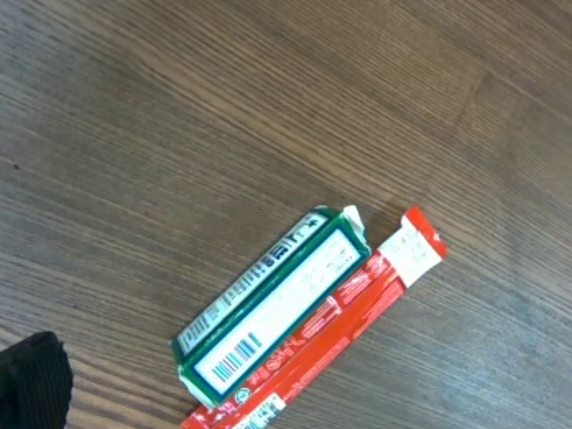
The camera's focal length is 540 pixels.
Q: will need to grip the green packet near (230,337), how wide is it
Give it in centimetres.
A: 3.3cm
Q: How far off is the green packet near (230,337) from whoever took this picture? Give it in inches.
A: 8.7in
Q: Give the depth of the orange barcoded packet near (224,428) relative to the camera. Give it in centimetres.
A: 24.6cm
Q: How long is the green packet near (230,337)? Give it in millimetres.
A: 100mm
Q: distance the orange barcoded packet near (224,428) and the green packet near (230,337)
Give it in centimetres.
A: 5.8cm
